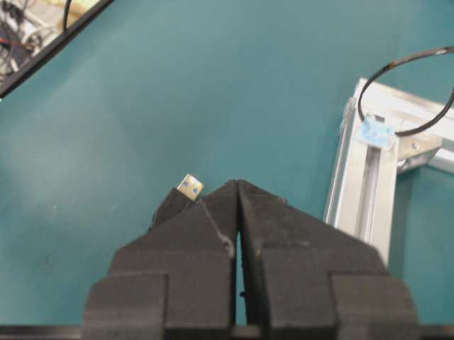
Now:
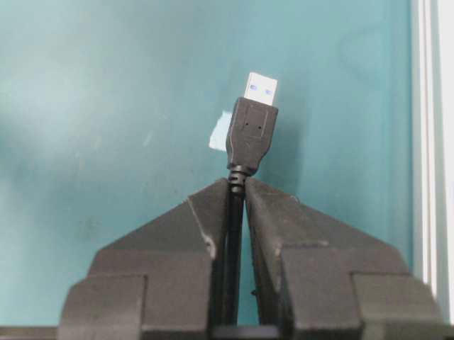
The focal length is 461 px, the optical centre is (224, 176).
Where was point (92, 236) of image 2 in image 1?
[46, 269]
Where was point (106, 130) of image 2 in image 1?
[82, 195]
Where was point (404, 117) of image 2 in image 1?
hidden
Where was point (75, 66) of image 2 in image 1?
[74, 146]
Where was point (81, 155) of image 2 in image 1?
[57, 208]
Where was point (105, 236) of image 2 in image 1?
[56, 271]
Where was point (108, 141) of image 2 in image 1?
[82, 202]
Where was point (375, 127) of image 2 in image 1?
hidden
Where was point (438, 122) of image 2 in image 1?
hidden
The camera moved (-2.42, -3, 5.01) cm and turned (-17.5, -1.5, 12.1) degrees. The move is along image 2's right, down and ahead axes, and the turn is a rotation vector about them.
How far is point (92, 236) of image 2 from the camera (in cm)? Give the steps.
Match in image 1: (46, 269)
Lens distortion: small
Without the rotation = (46, 269) rotated by (17.5, 1.5, -12.1) degrees = (72, 160)
Disparity in y = 160 - 236 = -76 px
Pixels from centre = 160 - 176 = -16 px
Depth = (focal length * move down - pixels from centre * move ahead) / disparity = (461 * (-3) - (-16) * 5.01) / (-76) = (-1383 - (-80.16)) / (-76) = -1302.84 / (-76) = 17.1 cm
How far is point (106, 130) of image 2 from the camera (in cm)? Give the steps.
Match in image 1: (82, 195)
Lens distortion: small
Without the rotation = (82, 195) rotated by (17.5, 1.5, -12.1) degrees = (84, 82)
Disparity in y = 82 - 130 = -48 px
Pixels from centre = 82 - 176 = -94 px
Depth = (focal length * move down - pixels from centre * move ahead) / disparity = (461 * (-3) - (-94) * 5.01) / (-48) = (-1383 - (-470.94)) / (-48) = -912.06 / (-48) = 19.0 cm
